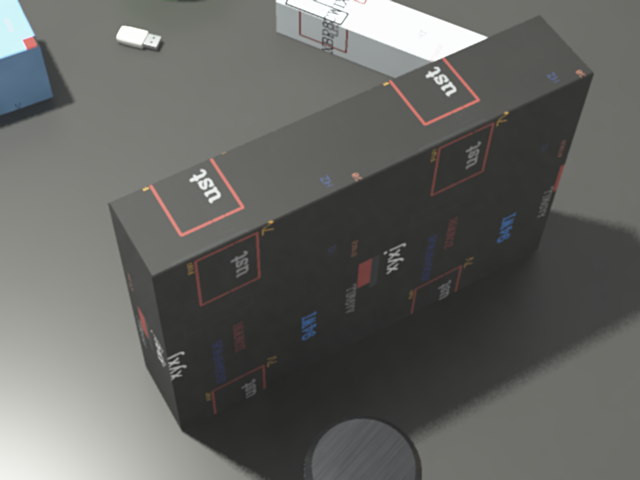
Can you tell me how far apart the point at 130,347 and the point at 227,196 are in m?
0.21

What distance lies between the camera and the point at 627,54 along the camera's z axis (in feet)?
3.23

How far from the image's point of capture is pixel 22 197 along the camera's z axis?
892 millimetres

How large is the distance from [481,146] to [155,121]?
1.080 ft

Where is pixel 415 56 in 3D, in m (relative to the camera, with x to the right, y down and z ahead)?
(0.077, -0.147, 0.933)

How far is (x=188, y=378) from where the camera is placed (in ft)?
2.41

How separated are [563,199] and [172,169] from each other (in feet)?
1.00

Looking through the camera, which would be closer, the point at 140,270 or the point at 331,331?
the point at 140,270

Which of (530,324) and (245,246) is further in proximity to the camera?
(530,324)

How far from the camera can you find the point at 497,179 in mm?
749

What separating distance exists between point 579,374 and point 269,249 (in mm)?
276

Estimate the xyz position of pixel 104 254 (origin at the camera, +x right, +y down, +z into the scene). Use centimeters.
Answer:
(-16.1, 1.1, 86.5)

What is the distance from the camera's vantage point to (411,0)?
1016mm

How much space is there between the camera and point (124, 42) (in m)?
0.98

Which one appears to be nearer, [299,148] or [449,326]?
[299,148]

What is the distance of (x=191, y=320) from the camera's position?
26.75 inches

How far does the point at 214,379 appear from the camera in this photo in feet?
2.47
